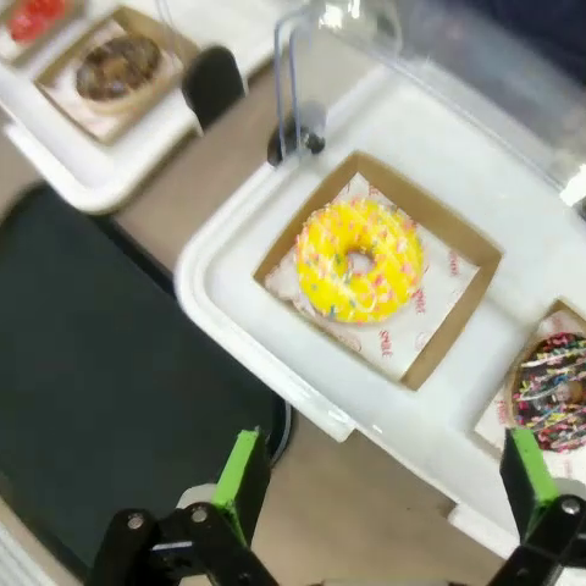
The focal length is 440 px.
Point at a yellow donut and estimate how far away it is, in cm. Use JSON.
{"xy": [363, 226], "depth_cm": 32.5}
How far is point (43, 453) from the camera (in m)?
0.32
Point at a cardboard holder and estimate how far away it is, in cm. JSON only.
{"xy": [423, 208], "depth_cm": 33.3}
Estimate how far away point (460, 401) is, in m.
0.31
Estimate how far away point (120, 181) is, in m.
0.35
